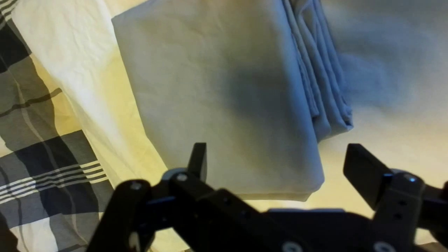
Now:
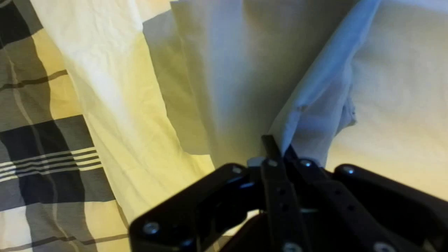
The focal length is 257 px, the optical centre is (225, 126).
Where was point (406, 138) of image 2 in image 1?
[417, 140]
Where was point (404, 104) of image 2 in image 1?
[410, 101]
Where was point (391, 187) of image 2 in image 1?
on the gripper
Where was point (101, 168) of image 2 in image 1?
[107, 180]
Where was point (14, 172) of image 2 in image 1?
[35, 186]
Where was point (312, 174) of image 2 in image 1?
on the gripper
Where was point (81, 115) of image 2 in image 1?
[81, 130]
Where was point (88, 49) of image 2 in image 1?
[72, 67]
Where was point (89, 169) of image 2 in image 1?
[97, 182]
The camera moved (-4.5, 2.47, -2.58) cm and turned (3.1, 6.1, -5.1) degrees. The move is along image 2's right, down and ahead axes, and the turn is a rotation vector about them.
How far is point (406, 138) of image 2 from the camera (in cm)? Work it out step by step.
In image 1: (417, 140)
Lens distortion: small
Corrected for the turn = (417, 140) rotated by (-3.1, -6.1, 5.1) degrees = (376, 167)
Parallax in x = 376 - 406 = -30 px
Pixels from centre = 376 - 225 = 151 px
Depth = (focal length * move right - pixels from centre * move ahead) / parallax = (257 * (-4.5) - 151 * (-2.58)) / (-30) = (-1156.5 - (-389.58)) / (-30) = -766.92 / (-30) = 25.6 cm
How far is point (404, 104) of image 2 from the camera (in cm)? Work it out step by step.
In image 1: (410, 101)
Lens distortion: small
Corrected for the turn = (410, 101) rotated by (-3.1, -6.1, 5.1) degrees = (372, 130)
Parallax in x = 372 - 404 = -32 px
Pixels from centre = 372 - 225 = 147 px
Depth = (focal length * move right - pixels from centre * move ahead) / parallax = (257 * (-4.5) - 147 * (-2.58)) / (-32) = (-1156.5 - (-379.26)) / (-32) = -777.24 / (-32) = 24.3 cm
